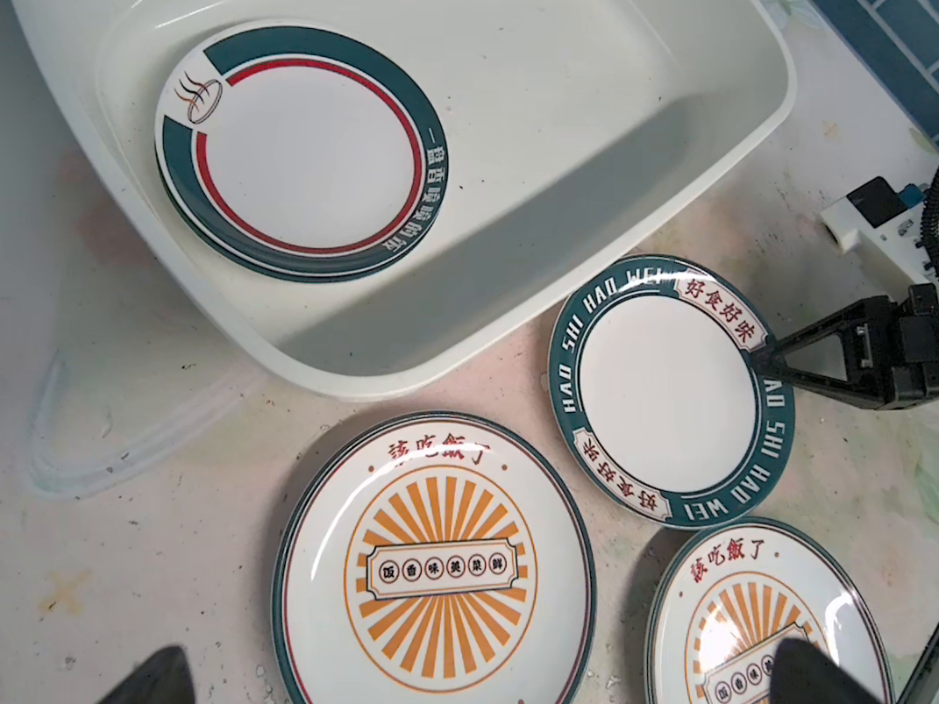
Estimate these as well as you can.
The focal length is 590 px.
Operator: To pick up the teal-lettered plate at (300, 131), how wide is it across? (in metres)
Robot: Approximately 0.172 metres.
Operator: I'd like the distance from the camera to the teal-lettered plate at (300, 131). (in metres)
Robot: Looks like 0.379 metres.
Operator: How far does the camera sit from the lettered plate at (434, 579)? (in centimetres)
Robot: 33.4 centimetres or so.
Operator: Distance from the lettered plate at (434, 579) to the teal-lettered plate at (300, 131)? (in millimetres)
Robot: 269 millimetres
